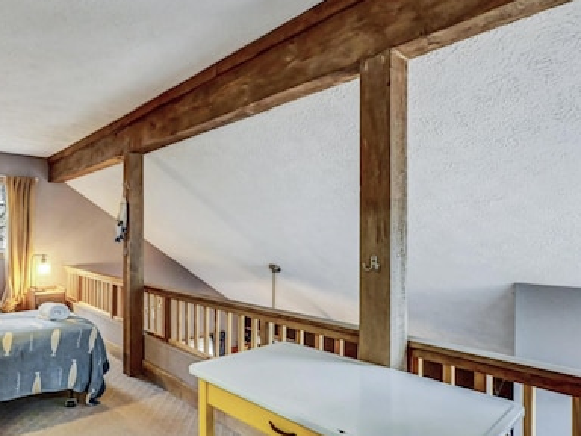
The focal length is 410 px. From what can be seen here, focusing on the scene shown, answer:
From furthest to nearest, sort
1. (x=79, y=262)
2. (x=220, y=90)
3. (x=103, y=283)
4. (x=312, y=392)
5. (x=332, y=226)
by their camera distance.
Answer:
(x=79, y=262)
(x=103, y=283)
(x=332, y=226)
(x=220, y=90)
(x=312, y=392)

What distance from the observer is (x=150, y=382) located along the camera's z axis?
3383mm

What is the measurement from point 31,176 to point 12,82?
2.89 m

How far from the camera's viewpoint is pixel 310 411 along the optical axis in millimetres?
1271

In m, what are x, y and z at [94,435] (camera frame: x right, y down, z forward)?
(-1.26, 1.40, 2.41)

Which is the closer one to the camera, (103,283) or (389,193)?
(389,193)

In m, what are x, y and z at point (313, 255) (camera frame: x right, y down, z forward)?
(0.18, 0.35, 3.85)

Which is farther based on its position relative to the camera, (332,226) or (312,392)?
(332,226)

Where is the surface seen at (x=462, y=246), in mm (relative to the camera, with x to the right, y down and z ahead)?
(1077, 192, 2883)

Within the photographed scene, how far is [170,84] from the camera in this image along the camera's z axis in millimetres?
2871

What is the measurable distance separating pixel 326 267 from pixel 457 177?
1.75 meters

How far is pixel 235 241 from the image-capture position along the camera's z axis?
14.6ft

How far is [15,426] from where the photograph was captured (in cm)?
244

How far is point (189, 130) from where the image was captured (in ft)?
9.44

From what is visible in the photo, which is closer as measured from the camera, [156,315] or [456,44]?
[456,44]

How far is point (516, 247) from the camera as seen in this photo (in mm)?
2700

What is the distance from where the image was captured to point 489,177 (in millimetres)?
2351

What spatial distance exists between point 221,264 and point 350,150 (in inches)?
122

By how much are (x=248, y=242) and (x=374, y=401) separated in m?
3.05

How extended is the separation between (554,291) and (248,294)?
11.3 feet

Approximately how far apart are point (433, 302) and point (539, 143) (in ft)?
5.88

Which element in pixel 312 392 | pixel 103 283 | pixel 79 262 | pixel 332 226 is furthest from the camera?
pixel 79 262

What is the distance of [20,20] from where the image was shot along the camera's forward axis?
1925 mm
